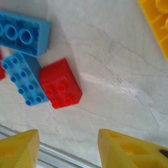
### Can you see if the blue lego seen at [24, 79] is left of the fingertips? Yes or no?
Yes.

### You're trying to reach the yellow lego seen at [165, 31]. Move left or right?
right

### Determine if the end effector, advanced 0.85 inches along its pointing direction, would still be short of the yellow lego seen at [165, 31]. Yes or no?
Yes.

